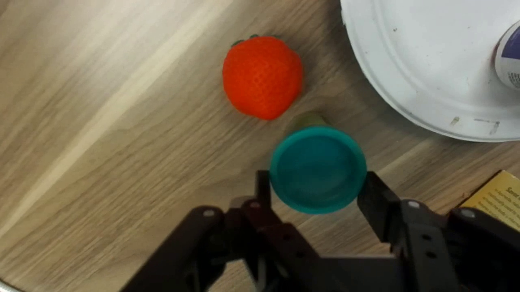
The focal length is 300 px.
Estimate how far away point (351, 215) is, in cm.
23.7
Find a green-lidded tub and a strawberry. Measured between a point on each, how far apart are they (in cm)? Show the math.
Green-lidded tub: at (318, 170), depth ≈ 16.9 cm
Strawberry: at (262, 77), depth ≈ 15.0 cm
Gap in the image plane ≈ 5.8 cm
Depth gap = 16.9 − 15.0 = 1.9 cm
Total distance = √(gap in the image plane² + depth gap²) = √(5.8² + 1.9²) = 6.1 cm
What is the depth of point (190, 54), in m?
0.186
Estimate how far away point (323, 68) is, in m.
0.190
